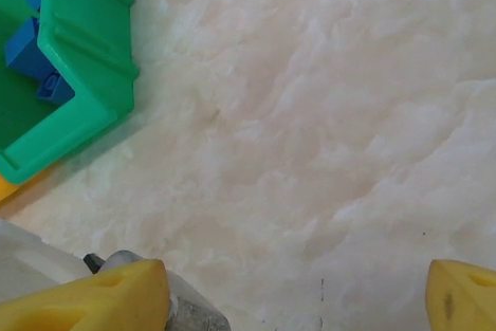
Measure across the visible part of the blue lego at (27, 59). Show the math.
Actual size ≈ 4.1 cm
Endpoints: (18, 31), (34, 78)
Size in pixels = √((34 − 18)² + (78 − 31)²) = 50 px
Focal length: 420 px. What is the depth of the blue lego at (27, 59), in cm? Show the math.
Distance = focal length × actual size / size in pixels = 420 × 4.1 / 50 = 34.4 cm
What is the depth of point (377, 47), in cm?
22.0
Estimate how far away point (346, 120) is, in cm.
21.5
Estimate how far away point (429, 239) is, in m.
0.172
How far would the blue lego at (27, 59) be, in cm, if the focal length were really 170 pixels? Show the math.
Distance = focal length × actual size / size in pixels = 170 × 4.1 / 50 = 13.9 cm
